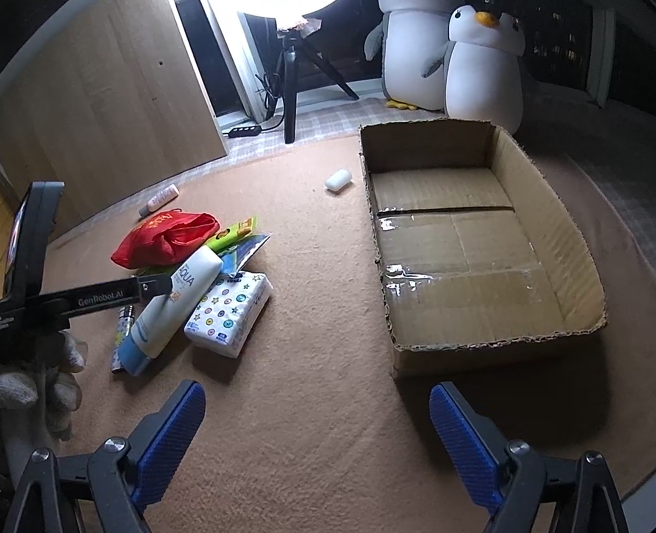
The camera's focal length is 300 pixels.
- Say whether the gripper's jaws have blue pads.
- Yes, the jaws have blue textured pads.
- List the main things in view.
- In view are an open cardboard box, a white tube with a blue cap, a patterned tissue pack, a red pouch, some colourful packets, a small white object, two penguin plushes, a lit lamp on a tripod, a wooden panel, a gloved hand and black gripper jaws with blue pads.
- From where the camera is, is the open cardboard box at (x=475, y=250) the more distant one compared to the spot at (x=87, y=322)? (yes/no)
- no
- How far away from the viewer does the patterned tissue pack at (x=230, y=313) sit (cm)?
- 23.8 cm
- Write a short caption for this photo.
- Gripper facing small items beside a box
